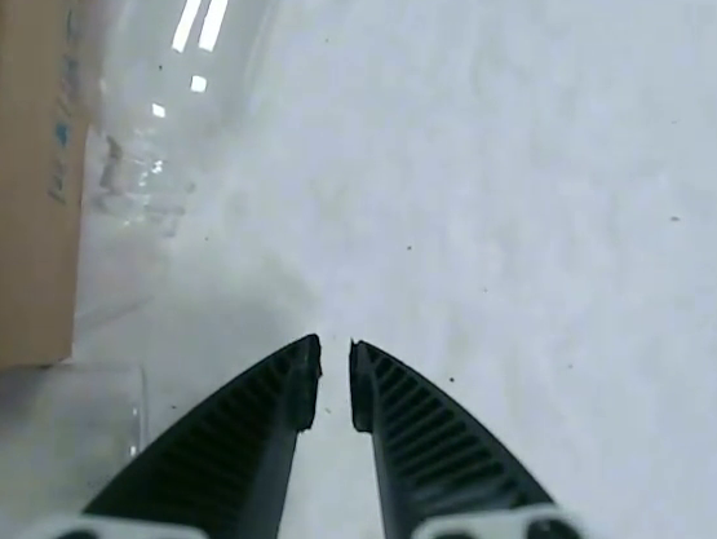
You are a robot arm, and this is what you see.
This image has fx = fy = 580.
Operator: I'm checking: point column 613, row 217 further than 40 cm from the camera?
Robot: No
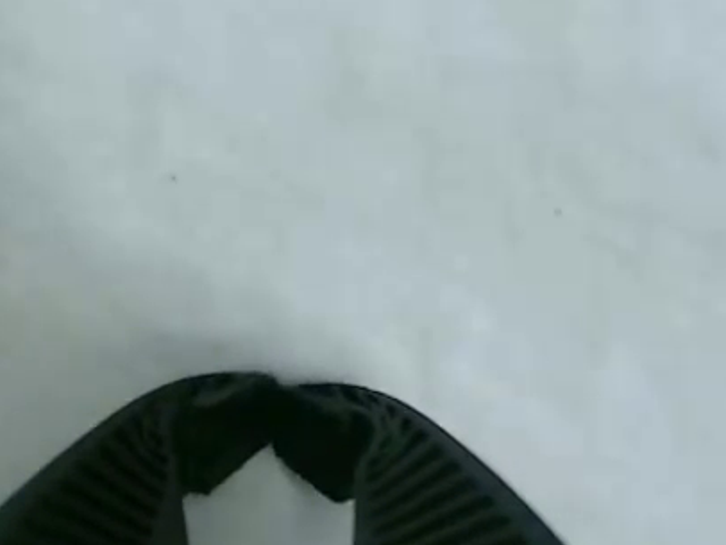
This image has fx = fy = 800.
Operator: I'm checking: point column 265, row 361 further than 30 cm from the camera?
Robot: No
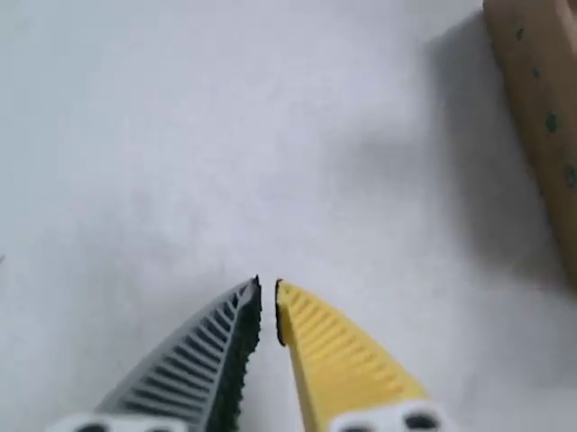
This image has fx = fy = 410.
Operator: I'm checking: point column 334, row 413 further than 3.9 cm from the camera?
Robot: Yes
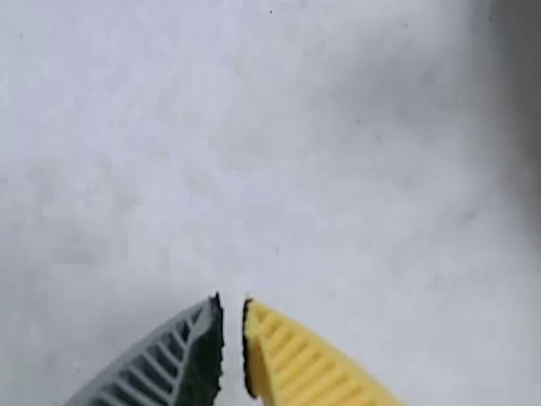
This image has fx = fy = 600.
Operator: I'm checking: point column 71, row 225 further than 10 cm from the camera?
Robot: Yes
